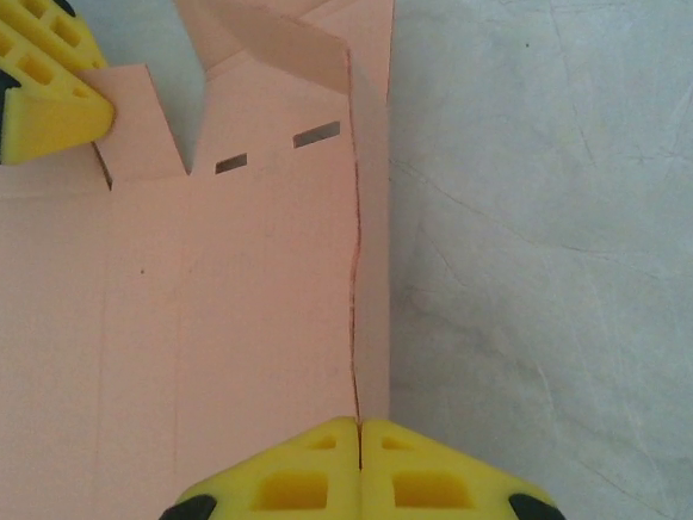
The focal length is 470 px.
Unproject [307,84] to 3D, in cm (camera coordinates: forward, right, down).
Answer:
(16.6, -1.4, -6.2)

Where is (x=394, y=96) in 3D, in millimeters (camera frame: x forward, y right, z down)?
(182, 19, -64)

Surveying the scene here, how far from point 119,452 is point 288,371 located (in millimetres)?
87

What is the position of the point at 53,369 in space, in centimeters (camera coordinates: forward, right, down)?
(20.2, -12.7, 4.7)

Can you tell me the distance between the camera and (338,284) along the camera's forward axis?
0.149 m

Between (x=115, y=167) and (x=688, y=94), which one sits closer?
(x=688, y=94)

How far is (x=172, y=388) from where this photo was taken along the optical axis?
0.582 feet

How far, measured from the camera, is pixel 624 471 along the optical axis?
0.147m

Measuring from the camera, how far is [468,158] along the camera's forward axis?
0.172 meters

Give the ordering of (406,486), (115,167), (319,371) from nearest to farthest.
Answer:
(406,486), (319,371), (115,167)

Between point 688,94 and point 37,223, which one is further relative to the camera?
point 37,223

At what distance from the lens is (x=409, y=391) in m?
0.168

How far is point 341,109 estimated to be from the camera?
0.159 meters

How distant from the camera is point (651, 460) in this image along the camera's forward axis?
14.6cm

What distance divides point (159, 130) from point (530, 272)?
0.150 metres

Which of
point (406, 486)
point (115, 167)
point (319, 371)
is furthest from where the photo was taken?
point (115, 167)

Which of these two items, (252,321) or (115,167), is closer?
(252,321)

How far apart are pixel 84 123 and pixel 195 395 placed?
10.9 cm

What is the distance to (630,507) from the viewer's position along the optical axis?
146 mm

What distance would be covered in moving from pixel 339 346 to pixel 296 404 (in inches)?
0.96

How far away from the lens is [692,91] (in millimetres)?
155

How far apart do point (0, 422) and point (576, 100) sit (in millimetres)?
273
